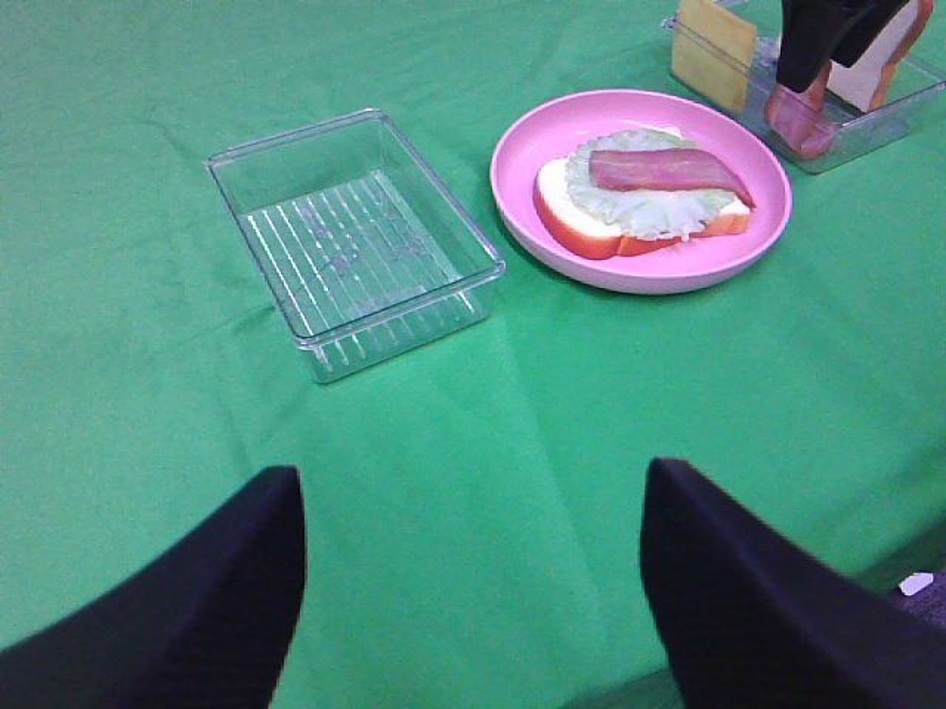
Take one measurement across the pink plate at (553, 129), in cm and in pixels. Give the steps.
Real span ~ 20.7 cm
Edge pixels: (494, 192), (790, 192)
Span in pixels = 790 - 494 = 296 px
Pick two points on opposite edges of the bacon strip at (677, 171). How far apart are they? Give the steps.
Real span ~ 10.9 cm
Edge pixels: (589, 161), (739, 179)
Span in pixels = sqrt((739 - 589)**2 + (179 - 161)**2) = 151 px
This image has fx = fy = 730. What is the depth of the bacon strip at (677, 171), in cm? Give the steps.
Distance from the camera = focal length * real span / span in pixels = 730 * 10.9 / 151 = 52.7 cm
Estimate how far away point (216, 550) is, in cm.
8.9
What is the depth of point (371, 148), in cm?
55.5
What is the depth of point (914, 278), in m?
0.502
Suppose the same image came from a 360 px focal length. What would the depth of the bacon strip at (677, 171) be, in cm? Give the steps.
Distance from the camera = focal length * real span / span in pixels = 360 * 10.9 / 151 = 26.0 cm
